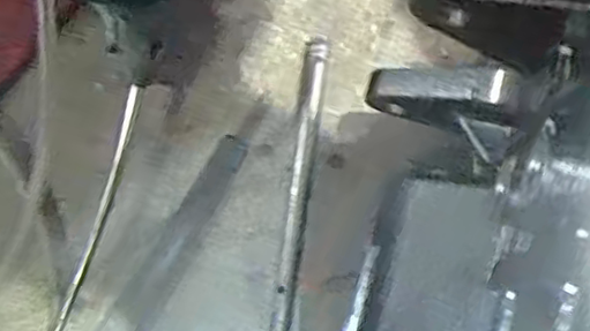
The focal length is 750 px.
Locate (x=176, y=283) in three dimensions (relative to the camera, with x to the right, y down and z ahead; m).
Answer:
(-0.094, 0.093, 0.580)

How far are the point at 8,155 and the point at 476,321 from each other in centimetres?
43.2

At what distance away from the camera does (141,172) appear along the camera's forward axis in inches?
23.77

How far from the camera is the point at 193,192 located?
60.2 cm

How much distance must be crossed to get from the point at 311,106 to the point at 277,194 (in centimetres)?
7.7

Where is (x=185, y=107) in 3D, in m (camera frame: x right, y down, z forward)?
(-0.092, -0.049, 0.624)

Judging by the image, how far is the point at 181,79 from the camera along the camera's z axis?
0.626 m

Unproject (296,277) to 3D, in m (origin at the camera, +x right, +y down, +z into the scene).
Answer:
(0.001, 0.087, 0.578)

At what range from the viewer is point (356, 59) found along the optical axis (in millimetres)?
633

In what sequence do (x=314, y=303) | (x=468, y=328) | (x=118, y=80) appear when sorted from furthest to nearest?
(x=118, y=80), (x=314, y=303), (x=468, y=328)

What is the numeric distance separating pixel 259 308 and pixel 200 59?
0.217 metres

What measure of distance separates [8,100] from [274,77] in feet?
0.735

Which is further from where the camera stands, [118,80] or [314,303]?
[118,80]

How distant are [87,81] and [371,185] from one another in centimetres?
25.1

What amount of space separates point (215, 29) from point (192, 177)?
0.132 meters

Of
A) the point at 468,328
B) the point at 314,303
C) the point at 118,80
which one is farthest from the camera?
the point at 118,80

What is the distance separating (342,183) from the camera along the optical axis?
23.76 inches

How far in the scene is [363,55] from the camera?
635 mm

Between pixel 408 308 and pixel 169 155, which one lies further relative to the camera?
pixel 169 155

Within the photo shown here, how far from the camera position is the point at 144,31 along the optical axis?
609 mm

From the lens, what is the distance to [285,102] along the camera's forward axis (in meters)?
0.624

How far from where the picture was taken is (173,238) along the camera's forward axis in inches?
23.27

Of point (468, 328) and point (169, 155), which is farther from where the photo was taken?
point (169, 155)
